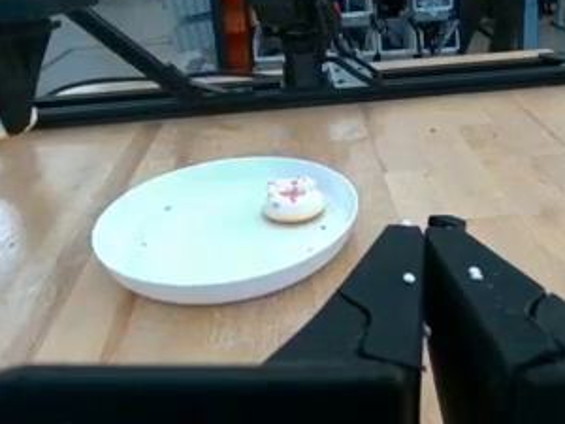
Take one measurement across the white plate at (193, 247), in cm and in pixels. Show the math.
True size ≈ 18.6 cm
Edge pixels: (95, 250), (356, 212)
Size in pixels = √((356 − 95)² + (250 − 212)²) = 264 px
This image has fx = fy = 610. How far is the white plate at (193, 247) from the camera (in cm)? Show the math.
Depth = focal length × true size / size in pixels = 610 × 18.6 / 264 = 43.0 cm
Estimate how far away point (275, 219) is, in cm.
47.4
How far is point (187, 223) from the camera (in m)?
0.485
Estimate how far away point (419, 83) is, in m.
0.772
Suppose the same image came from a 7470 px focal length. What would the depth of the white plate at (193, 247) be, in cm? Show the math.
Depth = focal length × true size / size in pixels = 7470 × 18.6 / 264 = 526.3 cm
